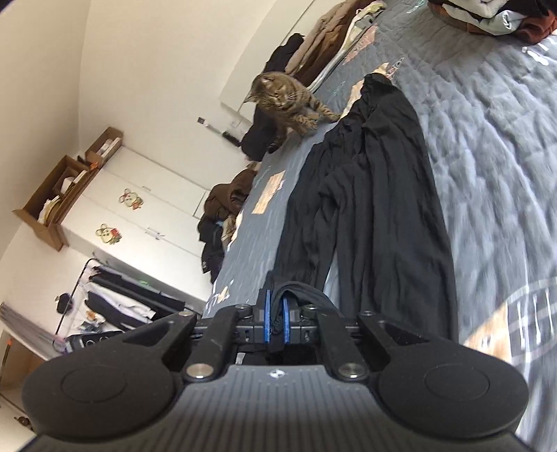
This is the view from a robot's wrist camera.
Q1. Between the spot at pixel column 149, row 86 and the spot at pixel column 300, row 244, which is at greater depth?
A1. spot at pixel column 149, row 86

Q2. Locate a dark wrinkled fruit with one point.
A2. Not found.

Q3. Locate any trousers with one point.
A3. column 376, row 209

